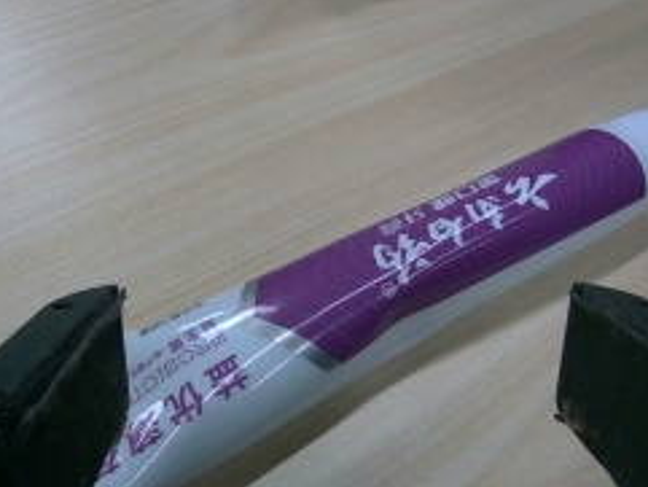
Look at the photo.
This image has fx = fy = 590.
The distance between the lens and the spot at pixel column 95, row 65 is 219 mm.
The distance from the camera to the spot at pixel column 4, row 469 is 59 mm.
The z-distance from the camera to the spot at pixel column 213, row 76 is 220 mm.
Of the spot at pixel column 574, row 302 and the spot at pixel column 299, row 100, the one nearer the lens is the spot at pixel column 574, row 302.
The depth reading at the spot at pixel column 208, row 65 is 224 mm.
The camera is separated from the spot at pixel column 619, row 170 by 159 mm.
